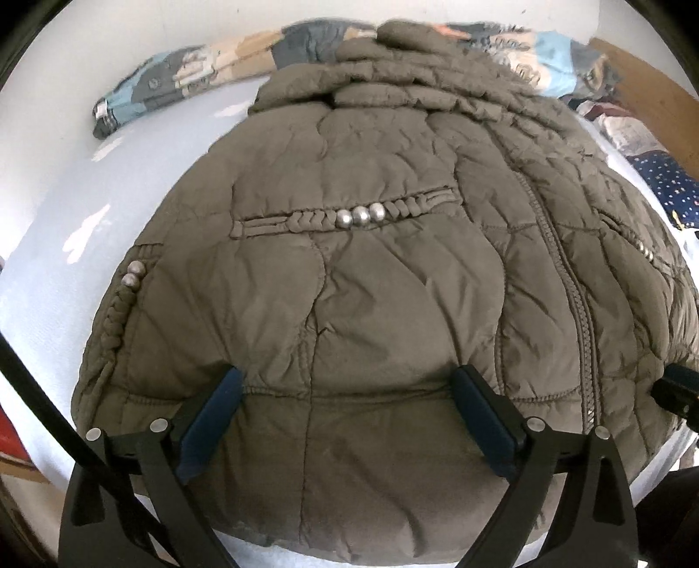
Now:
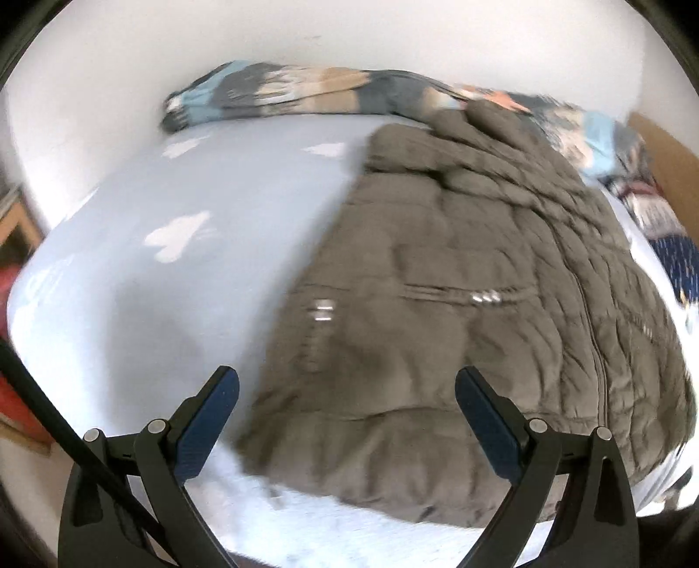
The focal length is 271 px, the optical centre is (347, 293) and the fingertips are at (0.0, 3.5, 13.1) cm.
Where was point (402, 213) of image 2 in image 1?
[259, 140]
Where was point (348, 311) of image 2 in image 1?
[154, 270]
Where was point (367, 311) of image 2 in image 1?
[176, 265]
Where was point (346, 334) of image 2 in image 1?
[146, 297]
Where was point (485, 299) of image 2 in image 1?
[361, 218]
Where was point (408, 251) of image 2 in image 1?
[247, 178]
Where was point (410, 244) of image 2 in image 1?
[254, 170]
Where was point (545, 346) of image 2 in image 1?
[468, 280]
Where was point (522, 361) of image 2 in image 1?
[414, 310]
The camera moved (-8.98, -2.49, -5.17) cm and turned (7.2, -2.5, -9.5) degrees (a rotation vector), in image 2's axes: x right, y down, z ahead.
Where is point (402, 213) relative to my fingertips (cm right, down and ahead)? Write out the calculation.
Match in image 1: (259, 140)
Lens distortion: too large to triangulate
Depth by eye ≈ 23.8 cm
Right of the camera ≈ 5.0 cm
Down from the camera ≈ -7.4 cm
From the fingertips = (right, down, depth) - fingertips = (5.0, -7.4, 23.8) - (0.0, 3.5, 13.1) = (5.0, -10.9, 10.7) cm
Would closing now pinch that exact spot? no
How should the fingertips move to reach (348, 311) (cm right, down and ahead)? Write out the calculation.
Match in image 1: (154, 270)
Lens distortion: too large to triangulate
Depth by eye ≈ 16.8 cm
Right of the camera = (x - centre x) · depth / focal length = (348 - 347) · 16.8 / 271 = 0.1 cm
Down from the camera = (y - centre y) · depth / focal length = (311 - 293) · 16.8 / 271 = 1.1 cm
From the fingertips = (right, down, depth) - fingertips = (0.1, 1.1, 16.8) - (0.0, 3.5, 13.1) = (0.1, -2.4, 3.7) cm
Would closing now pinch that exact spot? no
